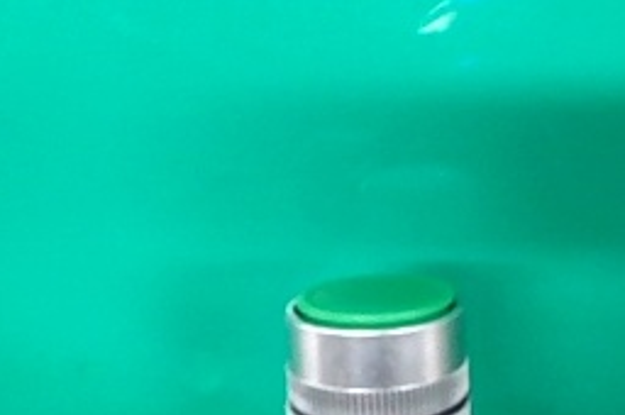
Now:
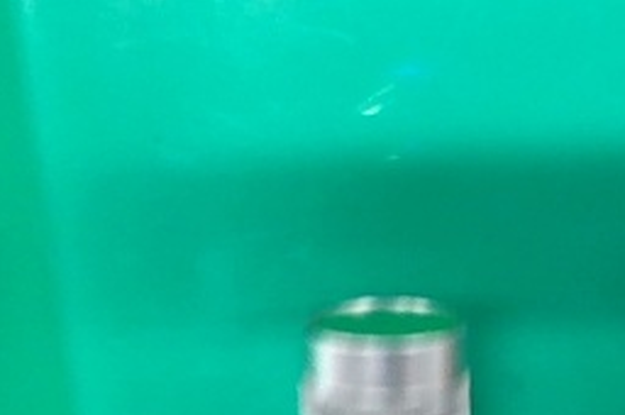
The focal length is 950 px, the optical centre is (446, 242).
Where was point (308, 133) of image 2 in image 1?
out of view
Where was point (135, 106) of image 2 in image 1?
out of view
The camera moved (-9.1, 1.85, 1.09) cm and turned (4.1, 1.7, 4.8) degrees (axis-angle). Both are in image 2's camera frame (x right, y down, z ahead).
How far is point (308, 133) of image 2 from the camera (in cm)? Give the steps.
Same point in image 1: out of view, so can't triangulate
Depth ≈ 16.5 cm
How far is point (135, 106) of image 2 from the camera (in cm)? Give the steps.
Same point in image 1: out of view, so can't triangulate
Depth ≈ 16.4 cm
